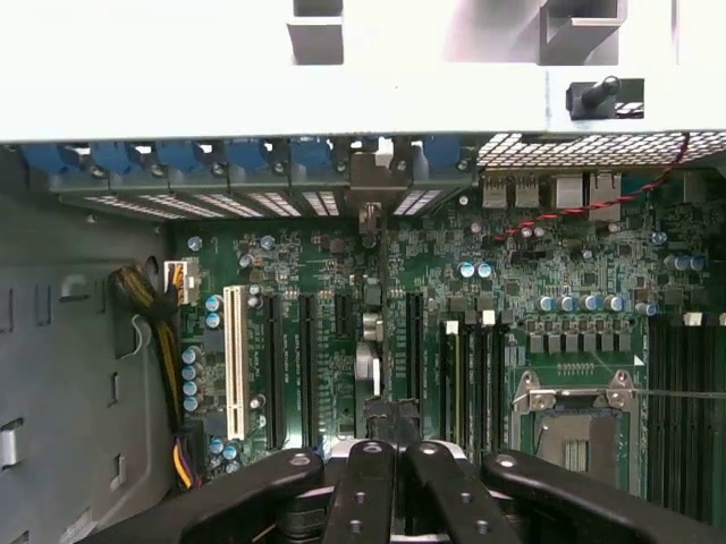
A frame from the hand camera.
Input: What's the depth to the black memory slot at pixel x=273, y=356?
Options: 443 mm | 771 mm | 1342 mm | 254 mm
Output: 254 mm
